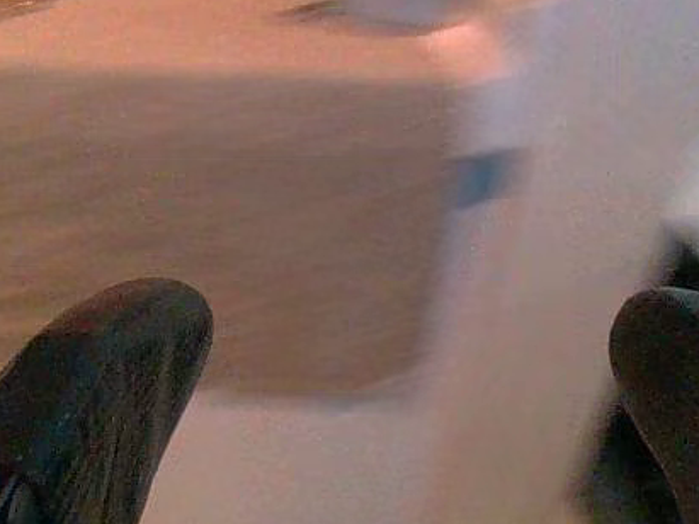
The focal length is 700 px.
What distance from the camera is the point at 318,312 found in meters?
0.344

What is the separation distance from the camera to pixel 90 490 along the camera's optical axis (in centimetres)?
6.7

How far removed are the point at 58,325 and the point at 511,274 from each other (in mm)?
279

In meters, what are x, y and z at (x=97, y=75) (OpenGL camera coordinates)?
(-0.100, 0.074, -0.275)

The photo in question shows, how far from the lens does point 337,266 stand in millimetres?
324

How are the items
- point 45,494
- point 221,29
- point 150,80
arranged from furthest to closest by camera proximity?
point 221,29, point 150,80, point 45,494

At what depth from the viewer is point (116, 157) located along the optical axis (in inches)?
11.16

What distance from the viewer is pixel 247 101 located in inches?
10.69

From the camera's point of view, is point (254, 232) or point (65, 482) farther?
point (254, 232)

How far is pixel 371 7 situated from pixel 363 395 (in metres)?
0.204

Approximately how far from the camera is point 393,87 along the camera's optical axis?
0.894ft

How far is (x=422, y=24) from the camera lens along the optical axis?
32.3 centimetres

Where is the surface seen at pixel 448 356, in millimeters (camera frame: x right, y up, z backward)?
(52, -50, -369)

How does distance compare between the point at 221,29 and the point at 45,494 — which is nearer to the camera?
the point at 45,494

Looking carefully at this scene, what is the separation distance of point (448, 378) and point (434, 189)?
0.126 m

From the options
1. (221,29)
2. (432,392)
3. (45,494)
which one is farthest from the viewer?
(432,392)

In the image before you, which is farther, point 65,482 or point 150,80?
point 150,80

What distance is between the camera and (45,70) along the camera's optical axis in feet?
0.918

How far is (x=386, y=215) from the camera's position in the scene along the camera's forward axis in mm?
306

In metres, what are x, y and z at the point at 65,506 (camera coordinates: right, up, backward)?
(-0.026, -0.022, -0.063)

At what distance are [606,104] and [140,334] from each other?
246 mm

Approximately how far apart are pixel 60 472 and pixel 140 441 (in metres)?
0.018

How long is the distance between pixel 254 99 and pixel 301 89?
0.019m
